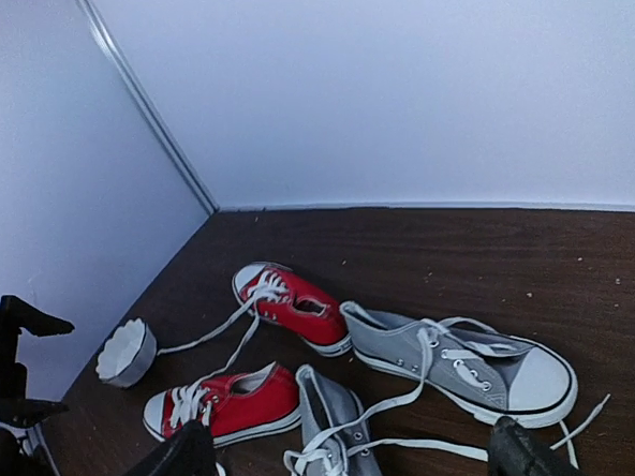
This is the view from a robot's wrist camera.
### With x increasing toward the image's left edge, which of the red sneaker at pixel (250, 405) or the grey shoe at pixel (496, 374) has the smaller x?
the grey shoe

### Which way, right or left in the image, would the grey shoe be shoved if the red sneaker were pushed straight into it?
right

